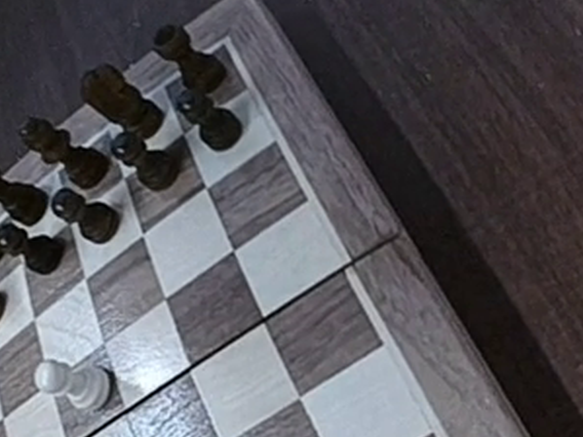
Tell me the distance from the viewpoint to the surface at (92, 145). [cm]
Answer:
28.1 centimetres
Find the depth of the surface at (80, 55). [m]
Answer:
0.354 metres
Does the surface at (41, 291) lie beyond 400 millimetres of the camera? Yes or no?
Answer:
no
